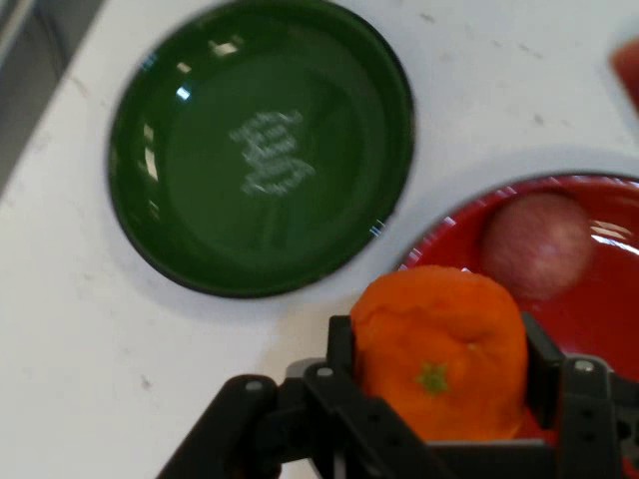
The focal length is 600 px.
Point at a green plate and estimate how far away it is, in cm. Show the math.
Position in the image: (261, 149)
Endpoints: (110, 148), (412, 148)
Size in the image = 412 - 110 = 302 px
Physical size ≈ 21.9 cm
Depth = focal length × physical size / size in the image = 600 × 21.9 / 302 = 43.5 cm
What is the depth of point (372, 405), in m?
0.12
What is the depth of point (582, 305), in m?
0.39
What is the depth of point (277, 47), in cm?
45.4
